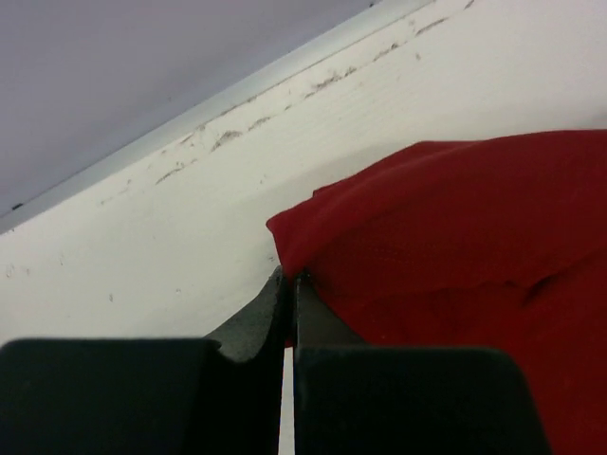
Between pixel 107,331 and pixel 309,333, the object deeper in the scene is pixel 107,331.
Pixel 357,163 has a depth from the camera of 22.1 cm.
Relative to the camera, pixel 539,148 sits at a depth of 15.6 cm.
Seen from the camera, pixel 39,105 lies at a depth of 18.3 cm.
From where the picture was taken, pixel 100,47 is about 17.0 cm away.
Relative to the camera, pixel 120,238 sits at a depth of 23.3 cm.
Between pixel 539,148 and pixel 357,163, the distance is 9.6 cm.
